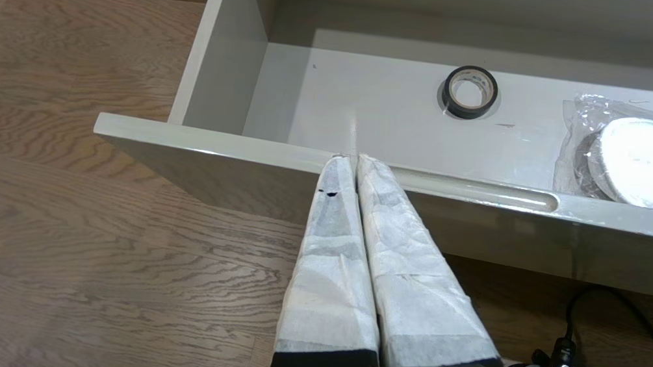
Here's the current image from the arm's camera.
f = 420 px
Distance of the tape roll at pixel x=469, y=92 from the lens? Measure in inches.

From the viewpoint of this photo, the tape roll at pixel x=469, y=92 is 21.0 inches away.

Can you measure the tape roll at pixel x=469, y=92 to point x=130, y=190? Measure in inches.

A straight line from the tape roll at pixel x=469, y=92 to point x=130, y=190 would be 30.2 inches long.

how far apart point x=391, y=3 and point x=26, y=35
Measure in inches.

The estimated distance from point x=26, y=35 to point x=391, y=3 is 42.4 inches.

